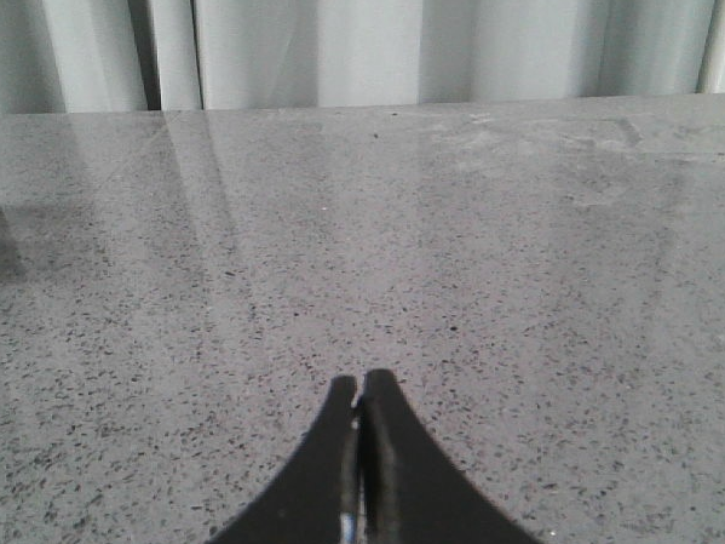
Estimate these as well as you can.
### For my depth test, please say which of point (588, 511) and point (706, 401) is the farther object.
point (706, 401)

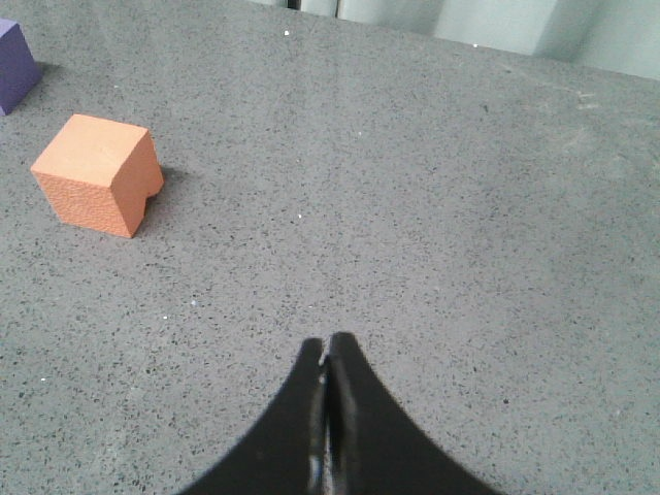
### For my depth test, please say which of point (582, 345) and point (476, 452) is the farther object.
point (582, 345)

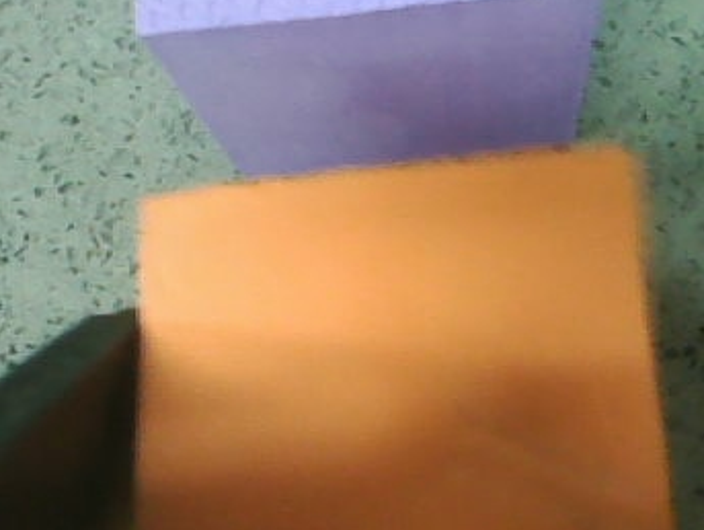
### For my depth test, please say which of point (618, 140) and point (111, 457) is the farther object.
point (618, 140)

